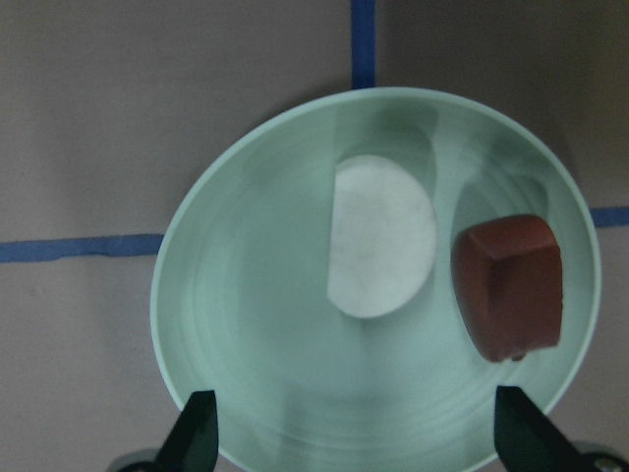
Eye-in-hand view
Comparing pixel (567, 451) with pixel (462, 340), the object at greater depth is pixel (462, 340).
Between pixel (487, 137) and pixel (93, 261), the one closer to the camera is pixel (487, 137).
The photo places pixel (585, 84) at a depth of 200mm.
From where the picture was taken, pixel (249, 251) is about 209mm away.
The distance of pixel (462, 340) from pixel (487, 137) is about 106mm.
